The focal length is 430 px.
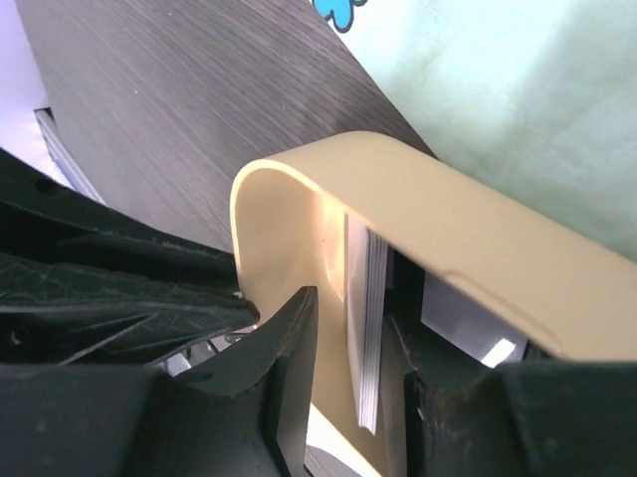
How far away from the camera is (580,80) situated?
3.42 inches

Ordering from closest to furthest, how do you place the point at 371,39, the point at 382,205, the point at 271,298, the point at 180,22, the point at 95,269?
the point at 382,205, the point at 371,39, the point at 95,269, the point at 271,298, the point at 180,22

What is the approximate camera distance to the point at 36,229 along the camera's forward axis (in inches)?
5.94

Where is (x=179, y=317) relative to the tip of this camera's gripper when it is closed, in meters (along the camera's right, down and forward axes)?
(-0.059, 0.009, 0.012)

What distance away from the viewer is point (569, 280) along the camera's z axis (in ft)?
0.263

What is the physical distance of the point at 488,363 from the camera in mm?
126

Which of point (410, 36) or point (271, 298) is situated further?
point (271, 298)

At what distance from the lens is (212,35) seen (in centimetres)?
19.5

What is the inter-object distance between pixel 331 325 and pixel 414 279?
0.195ft

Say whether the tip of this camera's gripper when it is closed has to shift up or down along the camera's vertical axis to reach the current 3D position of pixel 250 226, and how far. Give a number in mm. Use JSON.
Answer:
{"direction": "up", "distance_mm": 24}

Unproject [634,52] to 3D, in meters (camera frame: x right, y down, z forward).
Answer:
(0.061, -0.036, 0.077)

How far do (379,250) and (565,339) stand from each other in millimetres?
59

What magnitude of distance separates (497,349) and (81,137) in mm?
497

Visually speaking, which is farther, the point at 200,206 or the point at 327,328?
the point at 200,206

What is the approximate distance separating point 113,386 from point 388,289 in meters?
0.105

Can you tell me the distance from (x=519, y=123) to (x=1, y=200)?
154mm

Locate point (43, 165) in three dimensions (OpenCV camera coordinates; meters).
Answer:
(-0.419, -0.112, 0.691)

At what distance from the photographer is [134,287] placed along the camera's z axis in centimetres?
14.9

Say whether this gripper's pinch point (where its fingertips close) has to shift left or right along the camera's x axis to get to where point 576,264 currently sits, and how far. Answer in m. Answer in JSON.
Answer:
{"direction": "right", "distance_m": 0.044}

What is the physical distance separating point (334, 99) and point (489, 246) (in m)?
0.086

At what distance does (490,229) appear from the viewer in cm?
9.2

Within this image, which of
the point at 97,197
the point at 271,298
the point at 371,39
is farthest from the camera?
the point at 97,197

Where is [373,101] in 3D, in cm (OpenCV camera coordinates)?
(1.8, -4.4, 13.7)

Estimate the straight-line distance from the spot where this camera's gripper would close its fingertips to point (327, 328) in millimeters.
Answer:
36

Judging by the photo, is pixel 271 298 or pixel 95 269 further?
pixel 271 298

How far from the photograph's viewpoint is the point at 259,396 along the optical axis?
6.5 centimetres

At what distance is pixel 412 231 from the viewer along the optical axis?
0.298ft
